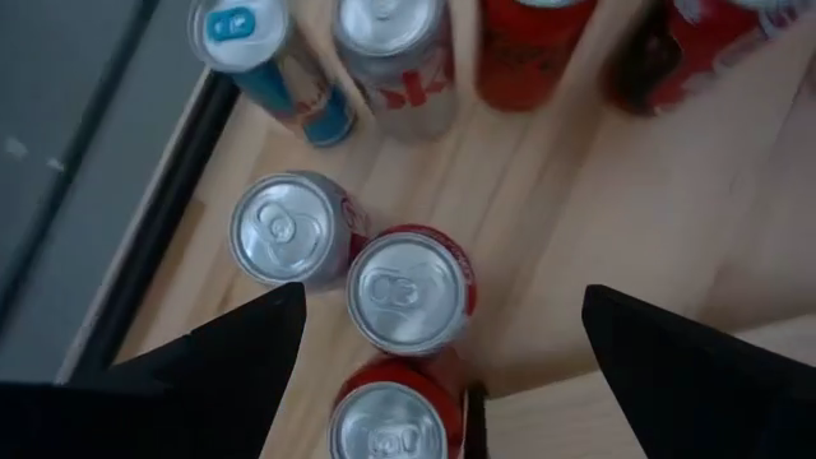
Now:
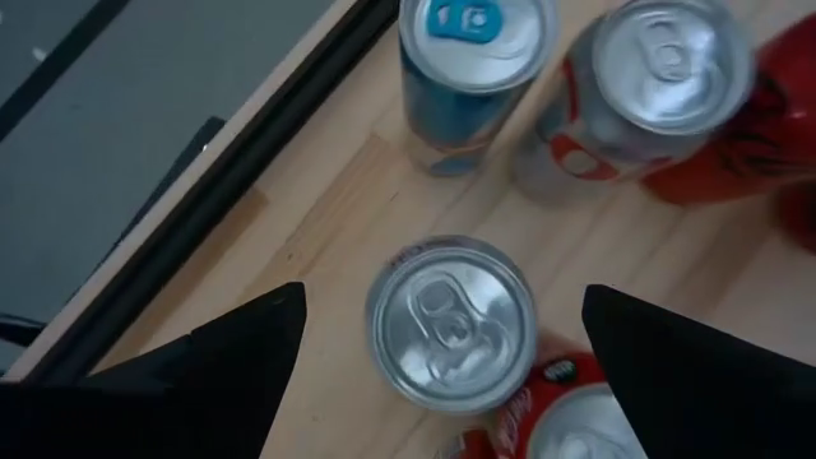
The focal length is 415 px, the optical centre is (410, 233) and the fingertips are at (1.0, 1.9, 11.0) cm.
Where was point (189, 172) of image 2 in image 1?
[141, 200]
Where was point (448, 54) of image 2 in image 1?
[231, 50]
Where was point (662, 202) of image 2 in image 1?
[513, 112]
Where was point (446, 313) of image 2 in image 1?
[274, 219]
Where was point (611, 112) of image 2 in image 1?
[361, 53]
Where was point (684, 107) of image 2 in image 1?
[407, 31]
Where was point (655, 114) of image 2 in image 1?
[391, 43]
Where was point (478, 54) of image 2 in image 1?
[250, 42]
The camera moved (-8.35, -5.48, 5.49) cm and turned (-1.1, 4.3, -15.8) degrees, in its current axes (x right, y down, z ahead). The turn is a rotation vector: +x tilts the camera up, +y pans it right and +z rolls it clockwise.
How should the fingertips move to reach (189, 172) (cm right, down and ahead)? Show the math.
Same point in image 1: (141, 200)
Lens distortion: small
Corrected for the turn = (141, 200) rotated by (1.1, -4.3, 15.8) degrees = (116, 110)
Disparity in x = 116 − 189 = -73 px
Pixels from centre = 116 − 410 = -294 px
Depth = (focal length × move right − pixels from centre × move ahead) ÷ disparity = (415 × (-8.35) − (-294) × 5.49) ÷ (-73) = (-3465.25 − (-1614.06)) ÷ (-73) = -1851.19 ÷ (-73) = 25.4 cm
Right of the camera = (x − centre x) × depth ÷ focal length = (189 − 410) × 25.4 ÷ 415 = -13.5 cm
Down from the camera = (y − centre y) × depth ÷ focal length = (172 − 233) × 25.4 ÷ 415 = -3.7 cm
From the fingertips = (right, down, depth) − fingertips = (-13.5, -3.7, 25.4) − (1.0, 1.9, 11.0) = (-14.5, -5.6, 14.4) cm
If I closed now, would that point be between the fingertips? no
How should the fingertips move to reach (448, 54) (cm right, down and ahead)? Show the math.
Same point in image 1: (231, 50)
Lens distortion: small
Corrected for the turn = (231, 50) rotated by (1.1, -4.3, 15.8) degrees = (252, -14)
Disparity in x = 252 − 448 = -196 px
Pixels from centre = 252 − 410 = -158 px
Depth = (focal length × move right − pixels from centre × move ahead) ÷ disparity = (415 × (-8.35) − (-158) × 5.49) ÷ (-196) = (-3465.25 − (-867.42)) ÷ (-196) = -2597.83 ÷ (-196) = 13.3 cm
Right of the camera = (x − centre x) × depth ÷ focal length = (448 − 410) × 13.3 ÷ 415 = 1.2 cm
Down from the camera = (y − centre y) × depth ÷ focal length = (54 − 233) × 13.3 ÷ 415 = -5.7 cm
From the fingertips = (right, down, depth) − fingertips = (1.2, -5.7, 13.3) − (1.0, 1.9, 11.0) = (0.2, -7.6, 2.3) cm
If I closed now, would that point be between the fingertips? no
